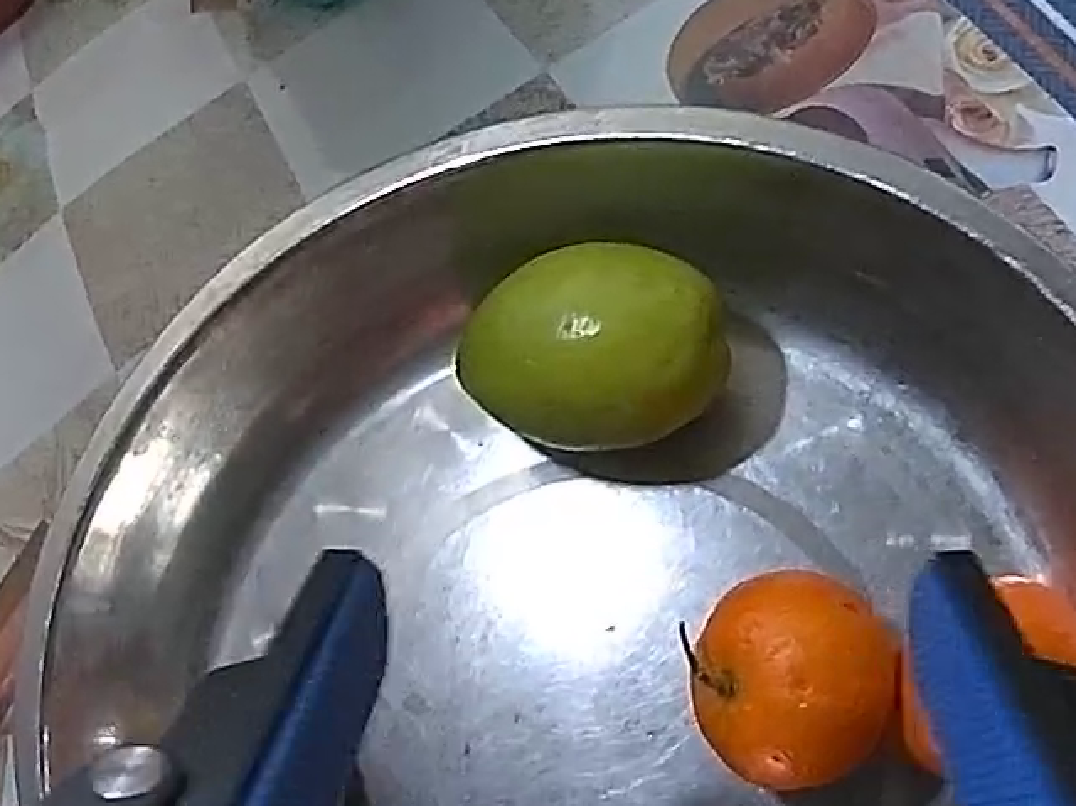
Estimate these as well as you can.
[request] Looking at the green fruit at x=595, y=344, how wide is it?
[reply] 5.3 centimetres.
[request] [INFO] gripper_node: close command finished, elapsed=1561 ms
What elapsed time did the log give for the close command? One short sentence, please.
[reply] The close command took 1561 ms.
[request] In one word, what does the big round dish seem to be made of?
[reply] Metal
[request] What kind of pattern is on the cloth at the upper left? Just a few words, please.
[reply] White and grey-brown checks
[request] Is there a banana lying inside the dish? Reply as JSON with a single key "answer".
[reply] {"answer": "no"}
